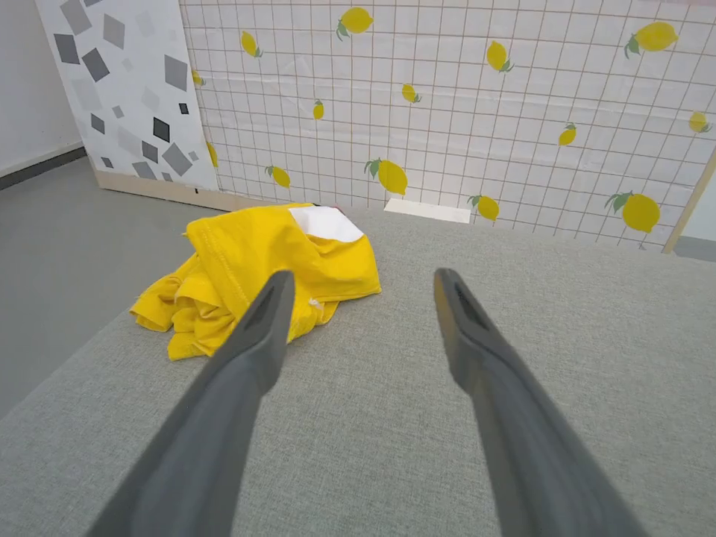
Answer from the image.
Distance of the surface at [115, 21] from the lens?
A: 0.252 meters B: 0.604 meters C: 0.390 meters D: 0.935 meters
D: 0.935 meters
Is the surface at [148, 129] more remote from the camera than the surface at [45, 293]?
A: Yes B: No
A: Yes
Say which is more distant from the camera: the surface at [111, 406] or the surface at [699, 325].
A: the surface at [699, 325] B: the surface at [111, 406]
A: the surface at [699, 325]
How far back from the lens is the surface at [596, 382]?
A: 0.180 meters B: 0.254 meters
B: 0.254 meters
